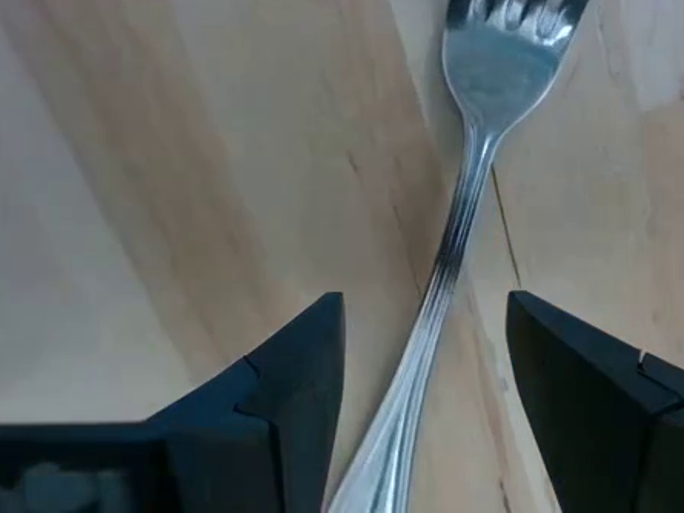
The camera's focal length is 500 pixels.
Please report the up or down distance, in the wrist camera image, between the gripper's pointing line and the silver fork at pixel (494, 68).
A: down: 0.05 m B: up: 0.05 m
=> B
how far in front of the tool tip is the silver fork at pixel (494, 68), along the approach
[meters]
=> 0.02 m
